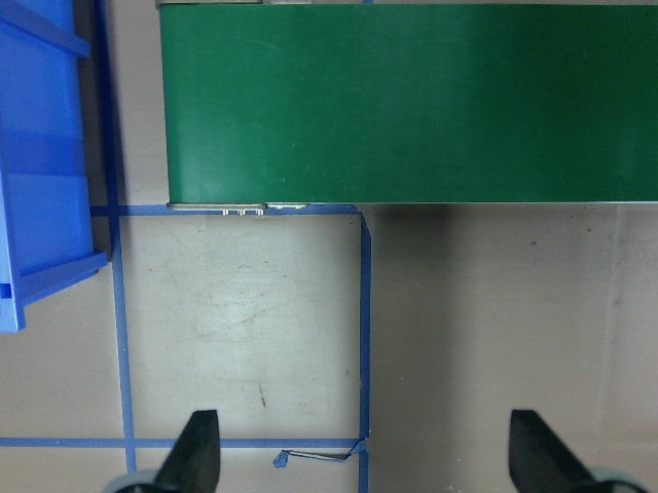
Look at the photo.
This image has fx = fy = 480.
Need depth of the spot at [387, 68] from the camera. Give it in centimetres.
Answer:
approx. 36.5 cm
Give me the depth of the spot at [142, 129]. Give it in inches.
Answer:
approx. 17.2 in
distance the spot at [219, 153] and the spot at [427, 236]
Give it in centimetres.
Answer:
approx. 20.5 cm
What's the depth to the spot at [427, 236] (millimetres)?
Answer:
approx. 452 mm
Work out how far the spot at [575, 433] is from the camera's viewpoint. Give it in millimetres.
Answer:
approx. 484 mm
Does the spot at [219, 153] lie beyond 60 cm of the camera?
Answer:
no
